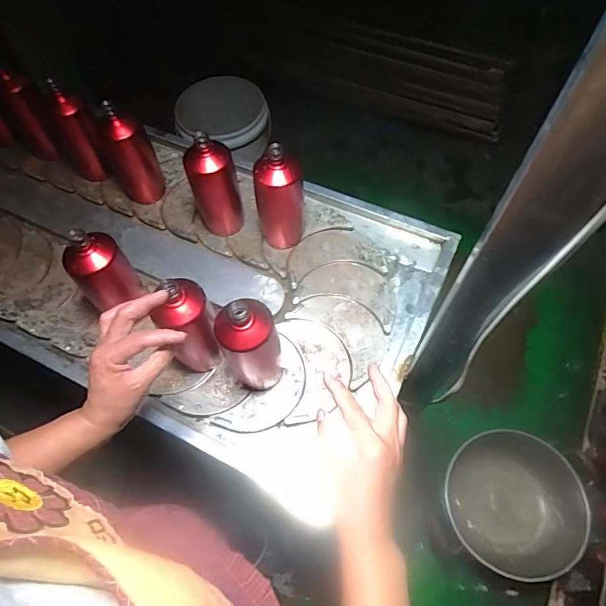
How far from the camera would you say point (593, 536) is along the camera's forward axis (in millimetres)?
1072

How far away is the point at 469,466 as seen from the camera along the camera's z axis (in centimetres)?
124.8

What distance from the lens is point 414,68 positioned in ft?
5.521

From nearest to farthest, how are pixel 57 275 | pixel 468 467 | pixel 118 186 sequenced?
pixel 57 275 < pixel 118 186 < pixel 468 467

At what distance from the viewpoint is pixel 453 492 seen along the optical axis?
4.087ft

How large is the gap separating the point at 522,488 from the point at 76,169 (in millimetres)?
1278

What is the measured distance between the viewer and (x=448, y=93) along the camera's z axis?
1718mm

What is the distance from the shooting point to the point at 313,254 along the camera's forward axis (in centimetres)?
86.4

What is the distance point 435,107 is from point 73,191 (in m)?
1.386

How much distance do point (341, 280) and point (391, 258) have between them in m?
0.110

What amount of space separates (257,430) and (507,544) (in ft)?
2.669

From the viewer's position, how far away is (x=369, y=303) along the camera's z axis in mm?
815

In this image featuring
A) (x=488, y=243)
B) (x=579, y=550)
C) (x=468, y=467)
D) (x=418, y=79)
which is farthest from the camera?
(x=418, y=79)

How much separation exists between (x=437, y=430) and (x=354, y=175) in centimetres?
102.4

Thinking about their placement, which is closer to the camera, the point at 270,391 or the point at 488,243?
the point at 488,243

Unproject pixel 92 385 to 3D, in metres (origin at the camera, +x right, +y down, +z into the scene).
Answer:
(-0.210, 0.082, 0.461)

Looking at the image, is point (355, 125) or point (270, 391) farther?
point (355, 125)

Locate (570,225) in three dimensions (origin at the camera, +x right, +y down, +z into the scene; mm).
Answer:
(201, -58, 349)

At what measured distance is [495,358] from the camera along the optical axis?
1.509 meters

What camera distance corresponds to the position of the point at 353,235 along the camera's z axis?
883mm

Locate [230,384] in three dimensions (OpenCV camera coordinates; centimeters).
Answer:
(-11.8, 13.2, 74.7)

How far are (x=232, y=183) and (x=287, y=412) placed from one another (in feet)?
1.286

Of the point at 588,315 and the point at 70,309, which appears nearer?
the point at 70,309
